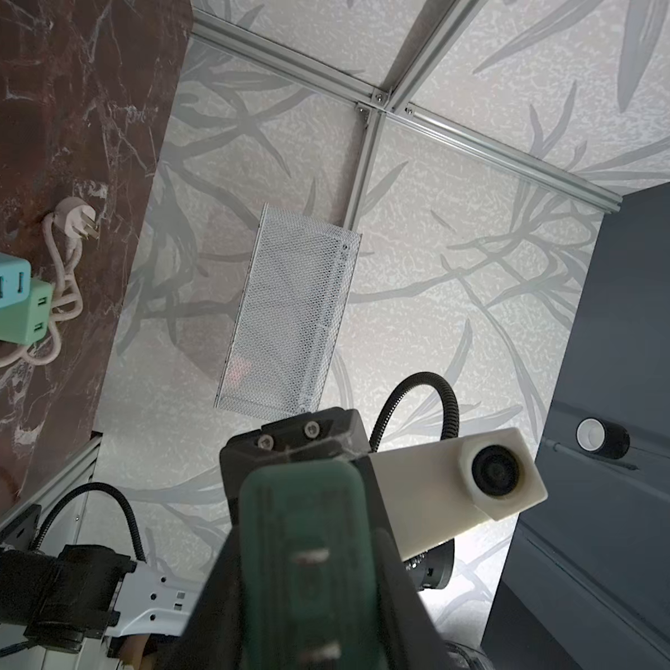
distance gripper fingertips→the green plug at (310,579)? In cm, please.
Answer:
2 centimetres.
